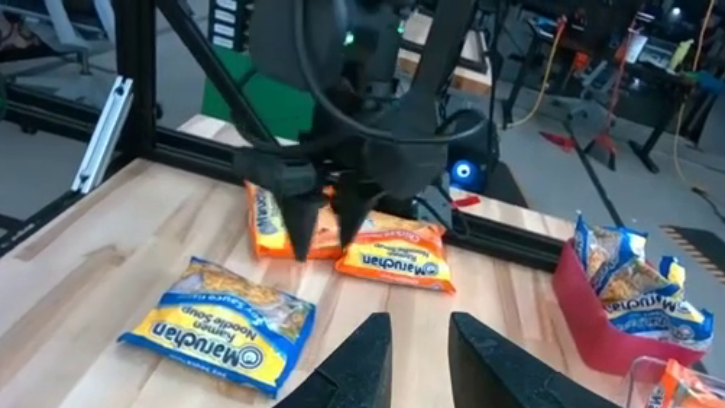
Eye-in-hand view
In the actual world, the red-and-yellow Maruchan packet @ (395, 253) is how far from the blue packet @ (225, 324), in m? A rough figure will do. Answer: around 0.23 metres
For the blue packet @ (225, 324), is its width over 0.07 metres? Answer: yes
For this image, determine the depth of the orange Maruchan packet @ (685, 405). Answer in m. A rough figure will do. Answer: around 0.39 metres
Would you say the blue packet @ (225, 324) or the red-and-yellow Maruchan packet @ (395, 253) is farther from the camera? Answer: the red-and-yellow Maruchan packet
